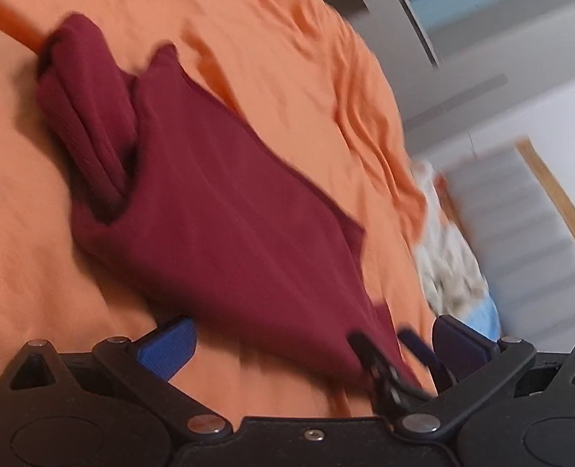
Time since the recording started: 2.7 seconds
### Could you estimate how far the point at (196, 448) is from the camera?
Roughly 54mm.

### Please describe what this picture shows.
A folded maroon cloth lies on a rumpled orange sheet, with dark gripper fingers along the bottom and a blurry background at the upper right.

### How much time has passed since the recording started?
2.7 seconds have passed since the recording started.

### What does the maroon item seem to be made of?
Soft fabric

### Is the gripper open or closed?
It is open

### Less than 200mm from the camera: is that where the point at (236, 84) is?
Nope.

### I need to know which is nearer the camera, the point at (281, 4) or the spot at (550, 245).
The point at (281, 4).

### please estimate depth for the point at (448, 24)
Roughly 1927mm.

